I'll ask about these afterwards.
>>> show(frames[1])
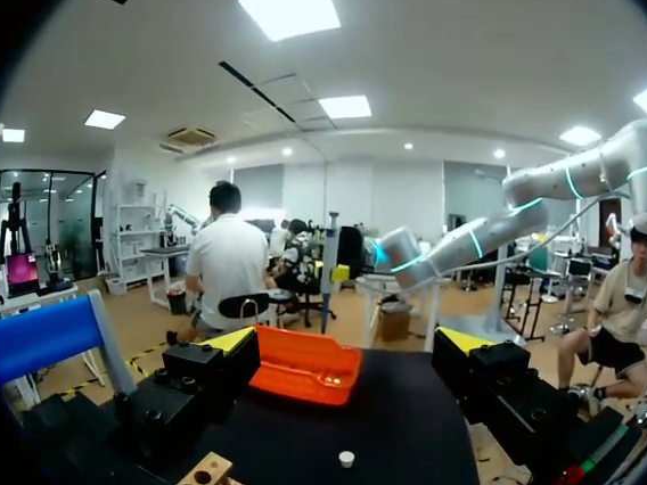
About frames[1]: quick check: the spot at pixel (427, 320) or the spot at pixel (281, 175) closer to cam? the spot at pixel (427, 320)
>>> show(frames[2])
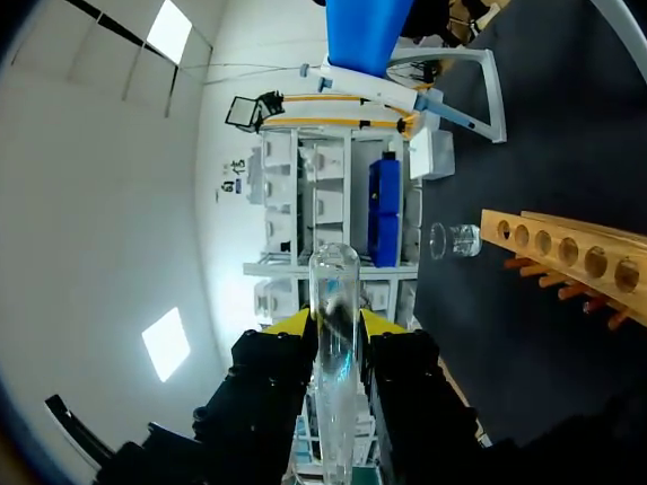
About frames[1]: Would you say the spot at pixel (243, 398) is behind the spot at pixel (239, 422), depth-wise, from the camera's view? yes
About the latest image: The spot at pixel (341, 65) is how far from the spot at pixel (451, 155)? about 0.330 m
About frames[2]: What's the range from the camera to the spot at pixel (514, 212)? about 0.259 m
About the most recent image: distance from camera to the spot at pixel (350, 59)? about 0.209 m
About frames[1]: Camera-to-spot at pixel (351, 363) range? about 0.525 m
